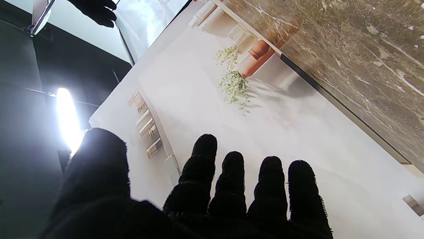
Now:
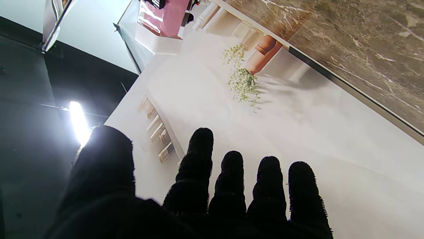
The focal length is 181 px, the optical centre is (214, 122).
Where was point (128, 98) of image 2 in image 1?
[119, 90]
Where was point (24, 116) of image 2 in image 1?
[8, 99]
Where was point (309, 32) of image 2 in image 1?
[298, 45]
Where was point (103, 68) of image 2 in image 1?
[95, 55]
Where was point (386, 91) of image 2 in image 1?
[363, 108]
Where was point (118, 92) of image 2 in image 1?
[110, 81]
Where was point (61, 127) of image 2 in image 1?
[48, 114]
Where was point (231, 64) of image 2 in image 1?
[224, 65]
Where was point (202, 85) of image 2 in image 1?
[195, 84]
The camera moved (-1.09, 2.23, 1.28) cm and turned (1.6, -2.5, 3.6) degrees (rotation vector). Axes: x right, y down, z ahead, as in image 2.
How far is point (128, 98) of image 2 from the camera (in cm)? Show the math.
Same point in image 1: (119, 90)
Lens distortion: small
With the camera's turn undone = (119, 90) rotated by (-1.6, 2.5, -3.6) degrees = (128, 101)
Parallax in y = 101 − 98 = 3 px, too small to triangulate
Depth by eye ≈ 128.4 cm
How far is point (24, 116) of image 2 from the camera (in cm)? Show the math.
Same point in image 1: (8, 99)
Lens distortion: too large to triangulate
Depth by eye ≈ 216.9 cm
